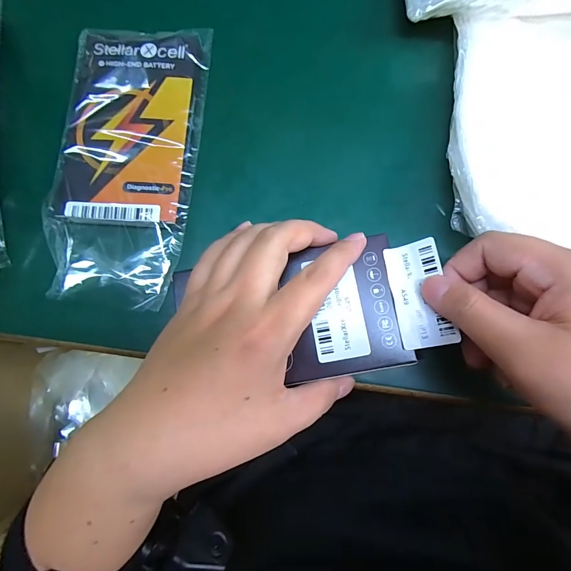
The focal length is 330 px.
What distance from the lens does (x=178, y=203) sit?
207 millimetres

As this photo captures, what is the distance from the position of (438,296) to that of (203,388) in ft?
0.416

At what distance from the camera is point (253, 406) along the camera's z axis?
0.147 m

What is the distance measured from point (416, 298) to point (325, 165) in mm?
109

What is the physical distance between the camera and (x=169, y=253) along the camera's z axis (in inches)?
7.87

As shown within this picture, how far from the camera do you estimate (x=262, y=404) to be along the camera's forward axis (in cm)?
15.1

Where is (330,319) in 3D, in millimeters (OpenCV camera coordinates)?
(26, 20, 191)

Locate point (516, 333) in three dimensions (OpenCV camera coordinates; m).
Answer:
(0.098, 0.020, 0.138)

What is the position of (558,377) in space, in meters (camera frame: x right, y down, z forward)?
(0.107, 0.036, 0.129)

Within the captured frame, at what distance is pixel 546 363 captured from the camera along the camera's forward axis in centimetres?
13.1

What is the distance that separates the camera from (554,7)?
8.22 inches

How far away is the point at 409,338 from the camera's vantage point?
18.6 centimetres

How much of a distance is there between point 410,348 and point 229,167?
0.162 metres

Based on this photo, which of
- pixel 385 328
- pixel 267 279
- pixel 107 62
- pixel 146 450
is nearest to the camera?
pixel 146 450

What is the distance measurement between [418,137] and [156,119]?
0.586ft

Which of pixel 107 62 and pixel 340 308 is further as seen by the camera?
pixel 107 62

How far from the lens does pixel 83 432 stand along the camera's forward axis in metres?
0.152

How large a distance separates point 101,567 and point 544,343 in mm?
212

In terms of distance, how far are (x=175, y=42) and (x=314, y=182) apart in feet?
0.450

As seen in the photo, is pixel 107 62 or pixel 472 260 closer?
pixel 472 260

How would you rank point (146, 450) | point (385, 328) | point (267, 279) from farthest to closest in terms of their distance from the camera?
point (385, 328), point (267, 279), point (146, 450)

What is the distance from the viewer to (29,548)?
0.476 feet

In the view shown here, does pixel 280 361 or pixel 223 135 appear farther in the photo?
pixel 223 135
